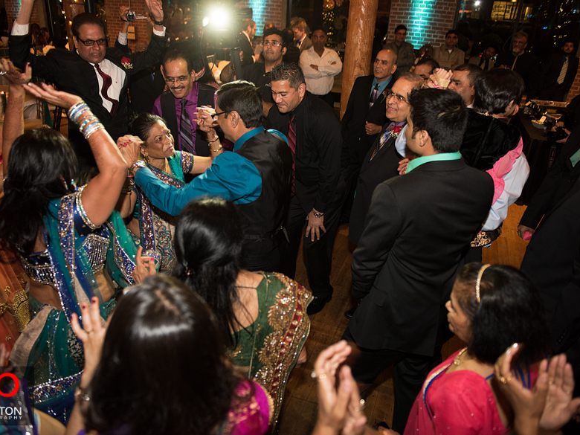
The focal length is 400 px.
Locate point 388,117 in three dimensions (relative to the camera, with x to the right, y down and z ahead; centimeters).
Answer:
(63, -64, 255)

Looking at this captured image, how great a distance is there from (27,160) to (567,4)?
404 inches

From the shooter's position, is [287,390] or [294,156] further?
[294,156]

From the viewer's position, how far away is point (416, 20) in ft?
26.7

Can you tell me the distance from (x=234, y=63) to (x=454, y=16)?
6.25 m

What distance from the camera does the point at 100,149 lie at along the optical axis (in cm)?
137

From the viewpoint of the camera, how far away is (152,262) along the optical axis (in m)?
1.52

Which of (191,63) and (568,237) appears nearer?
(568,237)

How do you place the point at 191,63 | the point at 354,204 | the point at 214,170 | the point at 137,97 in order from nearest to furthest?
the point at 214,170 < the point at 354,204 < the point at 191,63 < the point at 137,97

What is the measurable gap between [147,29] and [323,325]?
32.8 feet

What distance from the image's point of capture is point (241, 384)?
3.05 feet

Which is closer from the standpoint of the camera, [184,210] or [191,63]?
[184,210]

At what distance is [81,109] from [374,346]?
1495 mm

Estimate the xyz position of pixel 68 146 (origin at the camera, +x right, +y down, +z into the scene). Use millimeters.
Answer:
(-817, -263, 1448)

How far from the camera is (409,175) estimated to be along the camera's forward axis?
1.57m

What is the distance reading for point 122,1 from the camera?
32.4 ft

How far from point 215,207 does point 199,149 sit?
198cm

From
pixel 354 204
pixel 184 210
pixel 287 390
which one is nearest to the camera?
pixel 184 210

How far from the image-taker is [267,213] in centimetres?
206

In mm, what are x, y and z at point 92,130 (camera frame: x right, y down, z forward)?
(-700, -309, 1396)

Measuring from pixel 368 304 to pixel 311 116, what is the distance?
137 cm

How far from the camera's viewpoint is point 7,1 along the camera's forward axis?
1135 centimetres

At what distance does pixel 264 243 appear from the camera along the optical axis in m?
2.15
